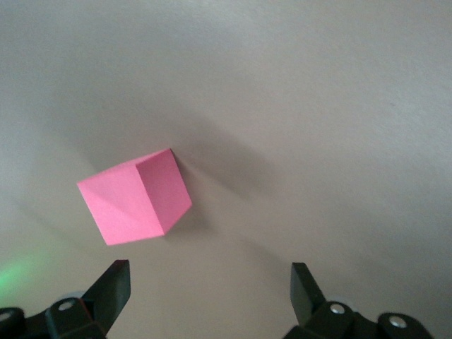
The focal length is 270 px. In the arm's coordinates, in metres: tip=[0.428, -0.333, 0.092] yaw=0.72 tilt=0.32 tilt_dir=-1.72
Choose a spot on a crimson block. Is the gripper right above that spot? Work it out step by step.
Crimson block: at (134, 198)
Going straight down, the gripper lands at: (242, 209)
Gap right in the picture ≈ -0.073 m
Gap up in the picture ≈ 0.028 m
Picture right, in the arm's axes = (cos(yaw), sin(yaw)) = (cos(0.72), sin(0.72)) = (0.752, 0.659)
Picture up, in the arm's axes = (-sin(yaw), cos(yaw)) = (-0.659, 0.752)
Move = gap right × picture right + gap up × picture up = -0.073 × (0.752, 0.659) + 0.028 × (-0.659, 0.752) = (-0.073, -0.027) m
New position = tip + move = (0.428, -0.333) + (-0.073, -0.027) = (0.355, -0.360) m
Distance to move = √((-0.073)² + (-0.027)²) = 0.078 m
Lined up (within 0.02 m)? 0.078 ≥ 0.02, so no
